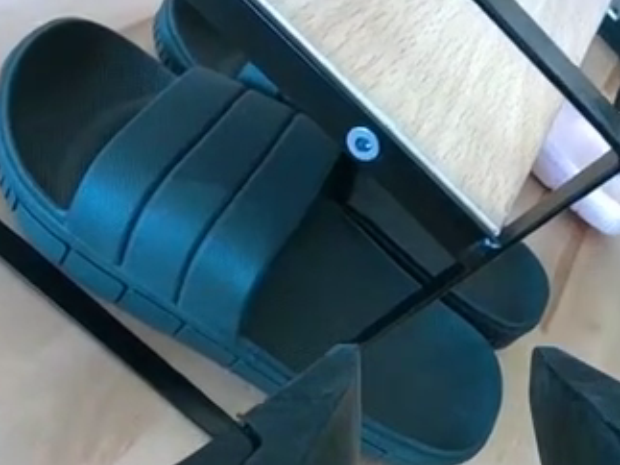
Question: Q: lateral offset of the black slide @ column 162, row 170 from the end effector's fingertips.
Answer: For the black slide @ column 162, row 170: 92 millimetres to the left.

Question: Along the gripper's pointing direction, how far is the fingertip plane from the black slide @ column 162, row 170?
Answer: That'd be 122 millimetres.

